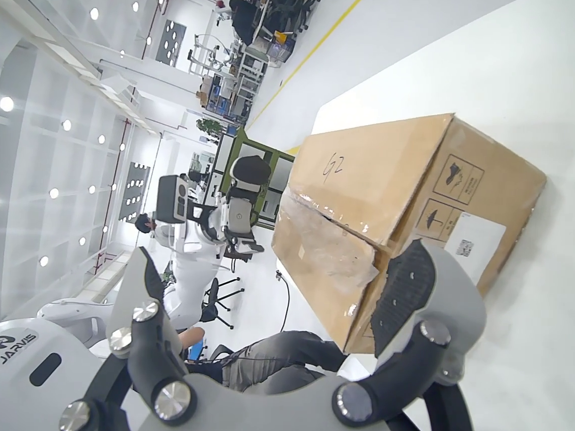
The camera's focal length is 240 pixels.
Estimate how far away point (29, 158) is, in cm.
389.9
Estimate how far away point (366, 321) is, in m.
0.238
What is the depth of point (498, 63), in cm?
30.3
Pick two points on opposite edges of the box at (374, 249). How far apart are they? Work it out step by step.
True span ~ 24.3 cm
Edges: (325, 326), (458, 118)
Apparent span = sqrt((458 - 325)**2 + (326 - 118)**2) = 247 px
